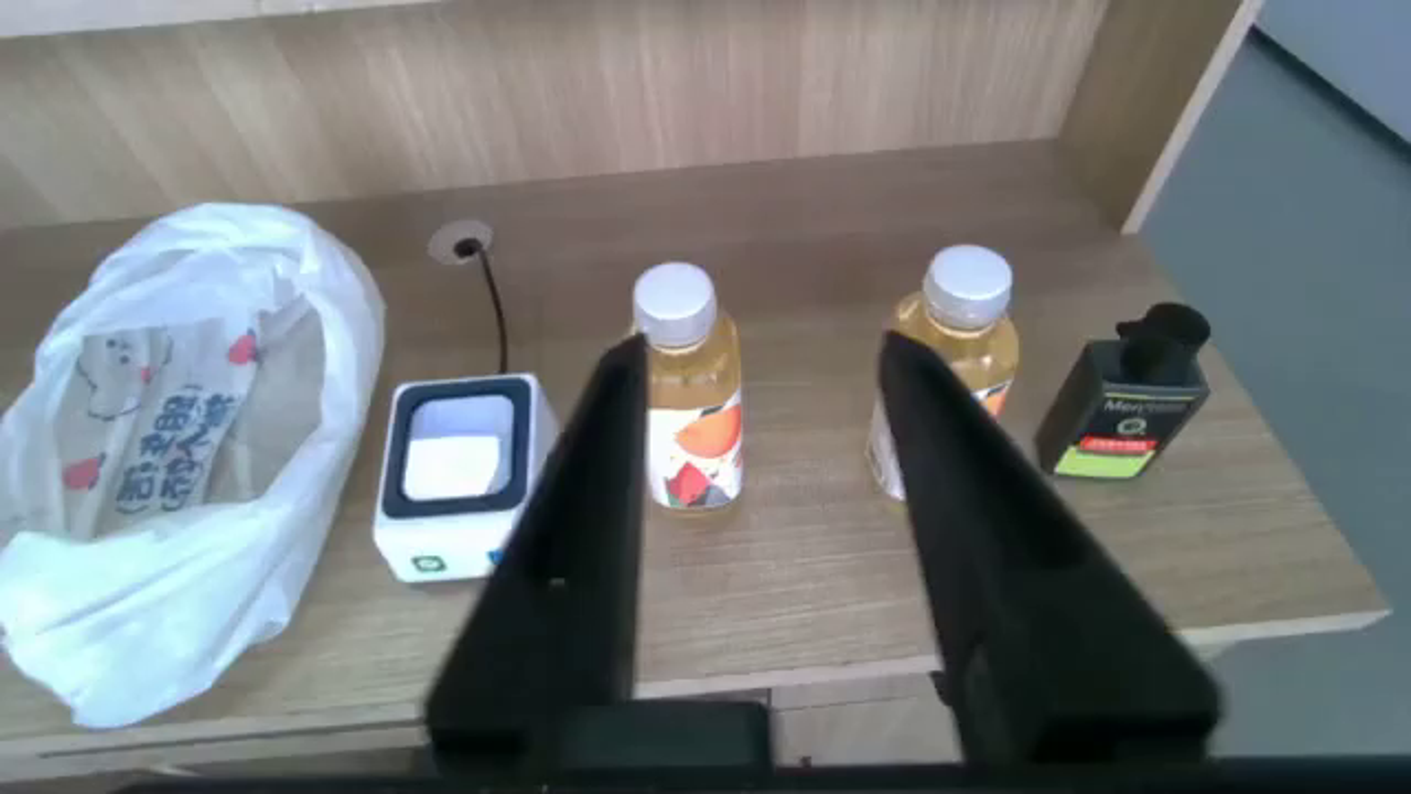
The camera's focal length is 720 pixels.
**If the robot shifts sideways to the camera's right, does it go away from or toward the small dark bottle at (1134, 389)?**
toward

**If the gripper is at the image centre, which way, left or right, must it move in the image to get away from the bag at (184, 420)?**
right

